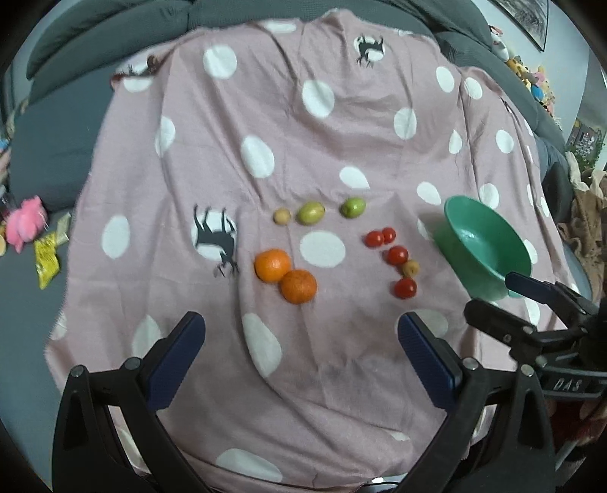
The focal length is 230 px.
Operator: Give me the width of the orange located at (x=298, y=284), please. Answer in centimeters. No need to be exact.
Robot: The breadth of the orange located at (x=298, y=284) is about 4 centimeters.
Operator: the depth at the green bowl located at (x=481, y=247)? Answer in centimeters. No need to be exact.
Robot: From the viewpoint of this photo, the green bowl located at (x=481, y=247) is 38 centimeters away.
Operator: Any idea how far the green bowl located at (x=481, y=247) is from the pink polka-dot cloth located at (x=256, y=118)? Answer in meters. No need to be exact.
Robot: distance from the green bowl located at (x=481, y=247) to the pink polka-dot cloth located at (x=256, y=118) is roughly 0.50 meters
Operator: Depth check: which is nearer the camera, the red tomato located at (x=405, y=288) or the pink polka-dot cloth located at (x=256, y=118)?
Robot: Between the red tomato located at (x=405, y=288) and the pink polka-dot cloth located at (x=256, y=118), the lens is nearest to the red tomato.
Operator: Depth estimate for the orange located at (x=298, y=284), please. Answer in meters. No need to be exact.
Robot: In this image, the depth of the orange located at (x=298, y=284) is roughly 0.26 meters.
